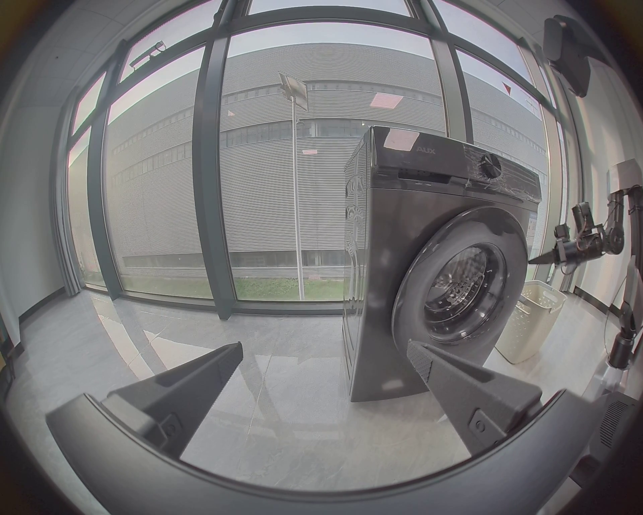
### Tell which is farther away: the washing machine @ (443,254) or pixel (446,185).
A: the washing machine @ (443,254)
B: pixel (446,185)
A

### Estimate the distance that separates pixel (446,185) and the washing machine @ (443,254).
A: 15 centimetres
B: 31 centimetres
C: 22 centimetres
A

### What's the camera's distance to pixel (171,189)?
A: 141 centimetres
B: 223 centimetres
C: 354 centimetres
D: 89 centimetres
D

